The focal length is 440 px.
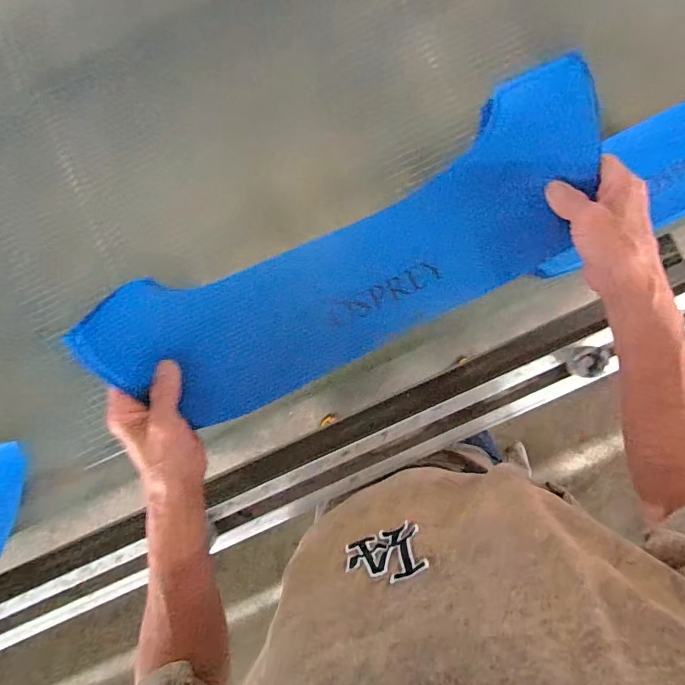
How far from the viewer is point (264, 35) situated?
0.533 meters

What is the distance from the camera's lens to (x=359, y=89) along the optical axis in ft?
1.837

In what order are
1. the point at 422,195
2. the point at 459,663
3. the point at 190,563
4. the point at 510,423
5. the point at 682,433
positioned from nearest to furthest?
the point at 459,663 < the point at 682,433 < the point at 190,563 < the point at 422,195 < the point at 510,423

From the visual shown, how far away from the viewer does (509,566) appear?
0.807 ft

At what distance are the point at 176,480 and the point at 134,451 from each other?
0.137ft

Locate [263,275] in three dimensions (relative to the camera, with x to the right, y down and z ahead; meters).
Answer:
(-0.076, -0.064, 0.423)

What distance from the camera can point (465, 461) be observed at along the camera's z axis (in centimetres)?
58.8

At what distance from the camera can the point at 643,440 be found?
1.176 ft

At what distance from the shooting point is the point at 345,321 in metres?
0.442

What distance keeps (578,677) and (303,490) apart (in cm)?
36.6

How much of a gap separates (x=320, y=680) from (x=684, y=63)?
0.785 meters

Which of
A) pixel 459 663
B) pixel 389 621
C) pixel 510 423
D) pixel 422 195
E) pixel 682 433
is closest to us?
pixel 459 663

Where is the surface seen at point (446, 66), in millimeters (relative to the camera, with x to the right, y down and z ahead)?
(132, -351, 560)

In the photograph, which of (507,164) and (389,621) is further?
(507,164)

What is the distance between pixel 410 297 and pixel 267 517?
305 millimetres

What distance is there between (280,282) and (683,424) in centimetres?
35.3

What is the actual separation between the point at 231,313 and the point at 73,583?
0.394m

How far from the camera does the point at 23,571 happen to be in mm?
562

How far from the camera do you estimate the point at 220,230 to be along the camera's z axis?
58.3 cm

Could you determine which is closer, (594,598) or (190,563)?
(594,598)

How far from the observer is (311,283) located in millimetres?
435

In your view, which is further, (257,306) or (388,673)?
(257,306)

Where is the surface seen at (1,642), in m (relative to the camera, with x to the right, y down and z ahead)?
(-0.403, 0.354, 0.522)
